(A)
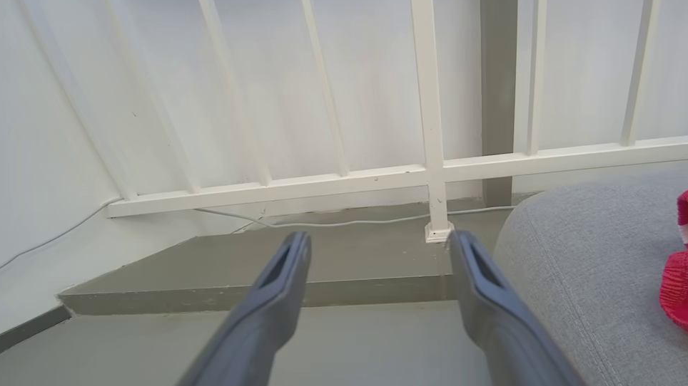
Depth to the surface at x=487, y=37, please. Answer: 31 inches.
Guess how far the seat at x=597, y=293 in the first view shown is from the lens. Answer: 11 inches.
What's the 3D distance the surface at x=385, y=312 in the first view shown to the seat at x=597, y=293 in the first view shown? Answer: 20 inches.
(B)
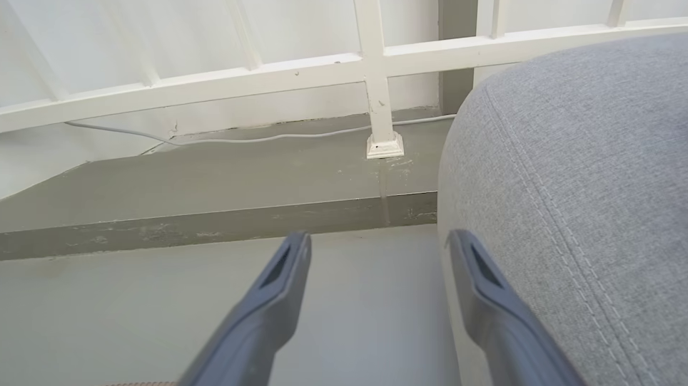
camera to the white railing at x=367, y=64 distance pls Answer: 23 inches.
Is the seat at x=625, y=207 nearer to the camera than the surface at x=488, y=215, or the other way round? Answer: The seat at x=625, y=207.
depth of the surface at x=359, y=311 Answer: 20 inches.
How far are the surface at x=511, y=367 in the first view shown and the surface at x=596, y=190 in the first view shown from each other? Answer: 17 inches.
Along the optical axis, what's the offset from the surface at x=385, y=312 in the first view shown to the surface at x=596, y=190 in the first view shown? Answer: -13 inches.
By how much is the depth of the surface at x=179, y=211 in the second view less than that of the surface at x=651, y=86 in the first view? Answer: 6 inches.
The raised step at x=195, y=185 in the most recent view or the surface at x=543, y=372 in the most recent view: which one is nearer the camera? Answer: The surface at x=543, y=372 in the most recent view.
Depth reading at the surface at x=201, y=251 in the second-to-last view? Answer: 39 inches.
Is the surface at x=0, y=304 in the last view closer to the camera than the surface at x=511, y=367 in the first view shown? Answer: No.
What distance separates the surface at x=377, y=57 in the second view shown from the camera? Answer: 23 inches.
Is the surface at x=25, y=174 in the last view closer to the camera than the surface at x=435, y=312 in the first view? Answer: No.
